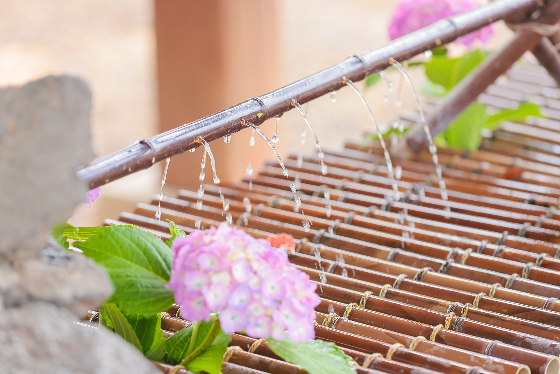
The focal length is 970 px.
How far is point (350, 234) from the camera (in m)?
1.242
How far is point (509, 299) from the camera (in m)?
1.044
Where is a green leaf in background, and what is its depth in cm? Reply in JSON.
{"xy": [133, 268], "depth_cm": 85.4}
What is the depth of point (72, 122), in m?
0.759
